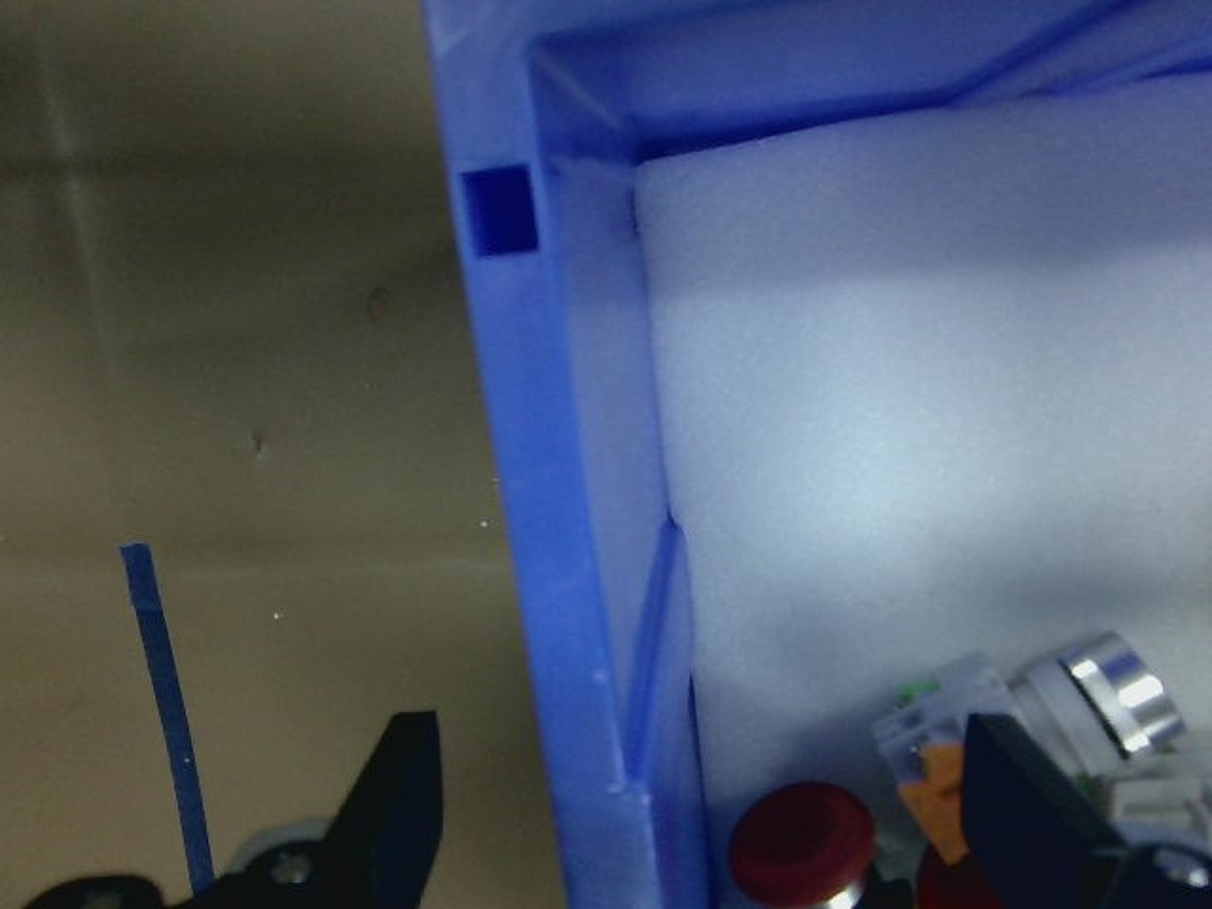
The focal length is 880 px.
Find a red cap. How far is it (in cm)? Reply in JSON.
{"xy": [802, 843], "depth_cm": 22.0}
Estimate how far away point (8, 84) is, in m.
0.246
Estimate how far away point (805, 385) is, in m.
0.217
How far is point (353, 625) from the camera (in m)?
0.273
